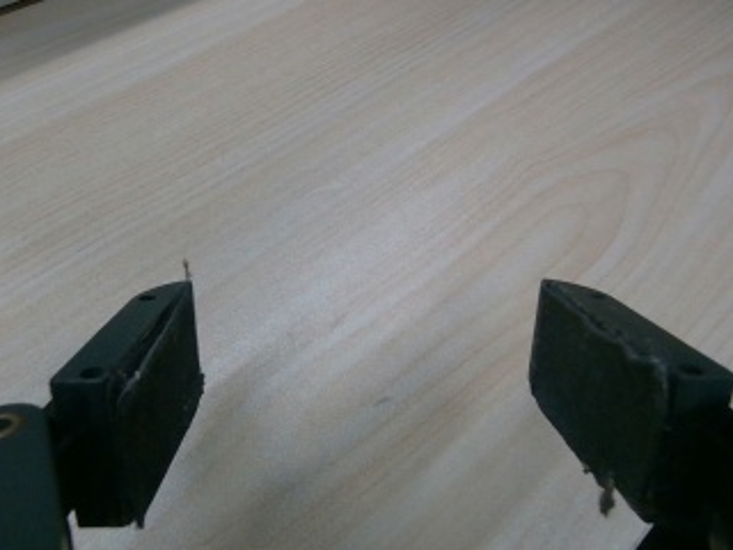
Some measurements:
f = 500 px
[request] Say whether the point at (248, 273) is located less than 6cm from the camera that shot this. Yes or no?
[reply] No.
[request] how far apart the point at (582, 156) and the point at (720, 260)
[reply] Approximately 50mm.
